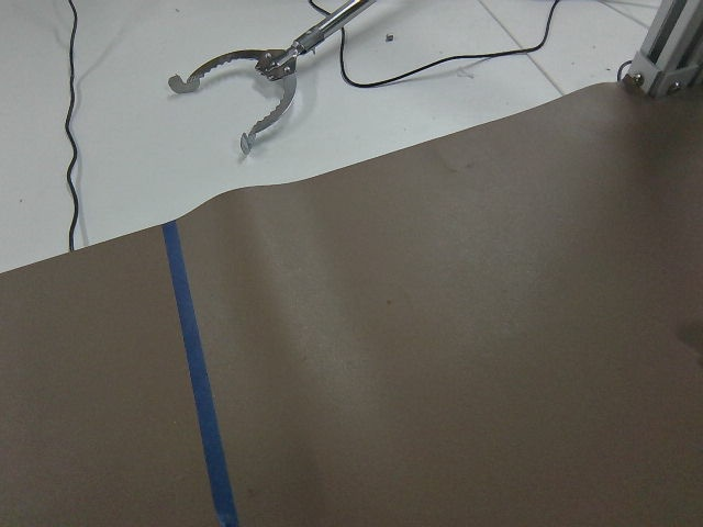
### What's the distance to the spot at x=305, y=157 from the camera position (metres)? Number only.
0.532

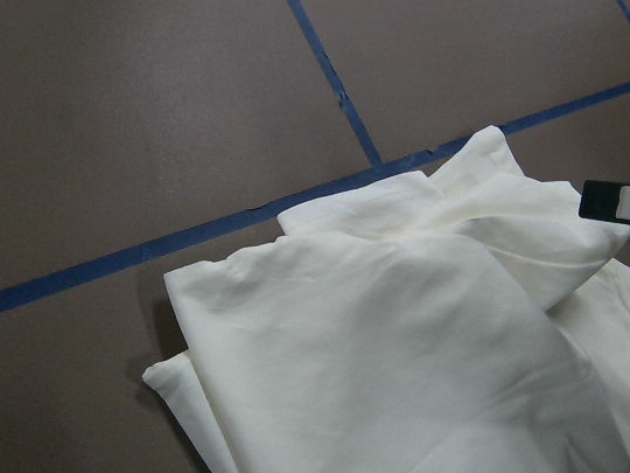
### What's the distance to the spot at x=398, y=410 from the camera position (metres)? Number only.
0.286

